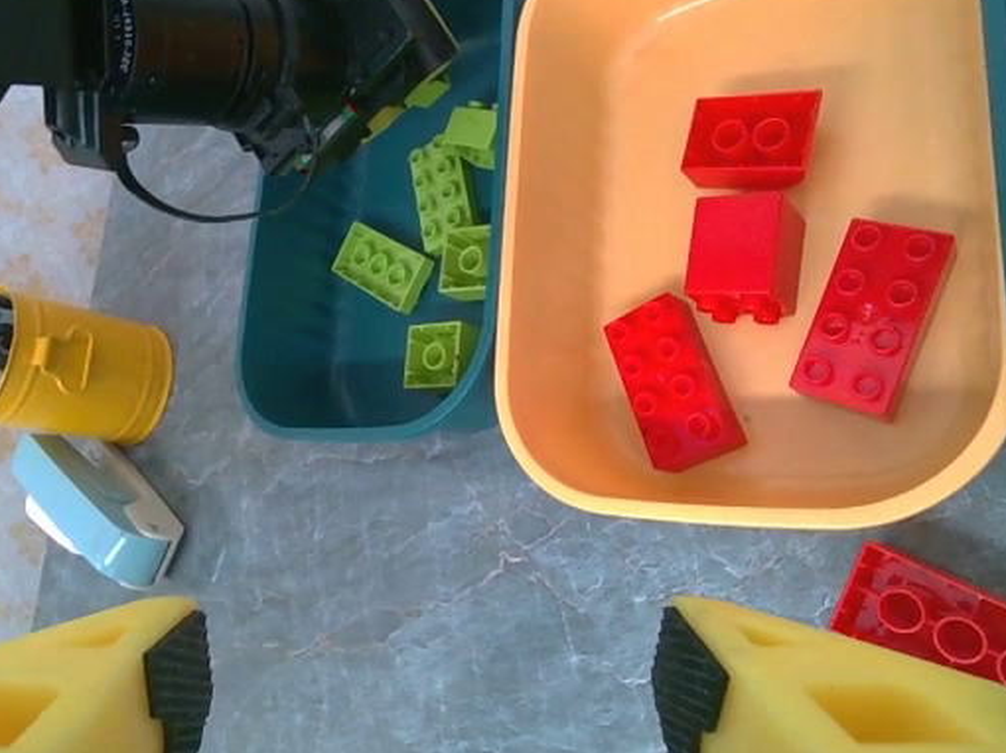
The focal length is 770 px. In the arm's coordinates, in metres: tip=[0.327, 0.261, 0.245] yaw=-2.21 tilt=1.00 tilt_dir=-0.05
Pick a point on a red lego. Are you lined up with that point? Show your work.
Red lego: at (689, 426)
Going straight down, the gripper lands at: (852, 609)
Error right in the picture ~ -0.044 m
Error up in the picture ~ 0.064 m
Picture right, in the arm's axes = (cos(yaw), sin(yaw)) = (cos(-2.21), sin(-2.21)) = (-0.597, -0.803)
Picture up, in the arm's axes = (-sin(yaw), cos(yaw)) = (0.803, -0.597)
Move = error right * picture right + error up * picture up = -0.044 * (-0.597, -0.803) + 0.064 * (0.803, -0.597) = (0.078, -0.003) m
Goal = tip + move = (0.327, 0.261) + (0.078, -0.003) = (0.405, 0.258) m
Distance to move = sqrt(0.078**2 + (-0.003)**2) = 0.078 m
Lined up (within 0.02 m)? 0.078 >= 0.02, so no
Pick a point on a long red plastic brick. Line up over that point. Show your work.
Long red plastic brick: at (750, 142)
Going straight down, the gripper lands at: (852, 609)
Error right in the picture ~ -0.008 m
Error up in the picture ~ 0.170 m
Picture right, in the arm's axes = (cos(yaw), sin(yaw)) = (cos(-2.21), sin(-2.21)) = (-0.597, -0.803)
Picture up, in the arm's axes = (-sin(yaw), cos(yaw)) = (0.803, -0.597)
Move = error right * picture right + error up * picture up = -0.008 * (-0.597, -0.803) + 0.170 * (0.803, -0.597) = (0.141, -0.095) m
Goal = tip + move = (0.327, 0.261) + (0.141, -0.095) = (0.468, 0.166) m
Distance to move = sqrt(0.141**2 + (-0.095)**2) = 0.170 m
Lined up to begin with (within 0.02 m)? 0.170 >= 0.02, so no
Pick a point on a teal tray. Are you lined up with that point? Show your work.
Teal tray: at (322, 349)
Going straight down, the gripper lands at: (852, 609)
Error right in the picture ~ -0.255 m
Error up in the picture ~ 0.139 m
Picture right, in the arm's axes = (cos(yaw), sin(yaw)) = (cos(-2.21), sin(-2.21)) = (-0.597, -0.803)
Picture up, in the arm's axes = (-sin(yaw), cos(yaw)) = (0.803, -0.597)
Move = error right * picture right + error up * picture up = -0.255 * (-0.597, -0.803) + 0.139 * (0.803, -0.597) = (0.264, 0.122) m
Goal = tip + move = (0.327, 0.261) + (0.264, 0.122) = (0.591, 0.383) m
Distance to move = sqrt(0.264**2 + 0.122**2) = 0.291 m
Lined up (within 0.02 m)? 0.291 >= 0.02, so no
